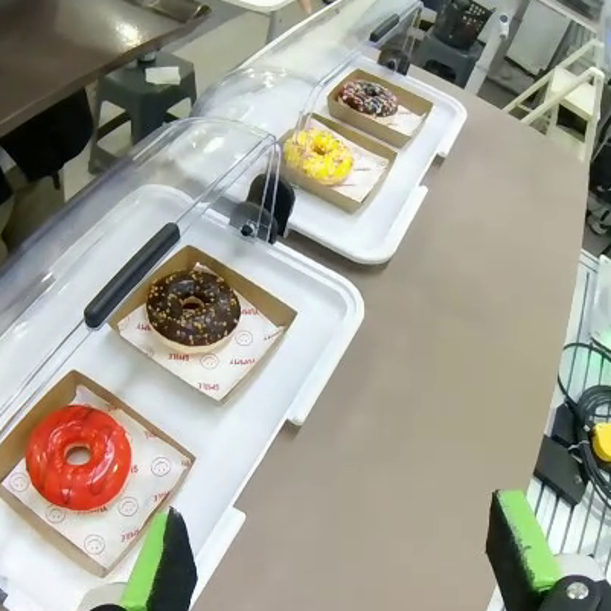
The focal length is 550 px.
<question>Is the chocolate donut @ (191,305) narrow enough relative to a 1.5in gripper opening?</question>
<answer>no</answer>
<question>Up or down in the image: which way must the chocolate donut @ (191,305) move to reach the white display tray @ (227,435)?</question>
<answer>down</answer>
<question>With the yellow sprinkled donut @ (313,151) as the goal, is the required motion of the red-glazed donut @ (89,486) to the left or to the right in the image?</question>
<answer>right</answer>
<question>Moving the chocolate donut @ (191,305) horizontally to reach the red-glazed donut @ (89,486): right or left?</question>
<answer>left</answer>
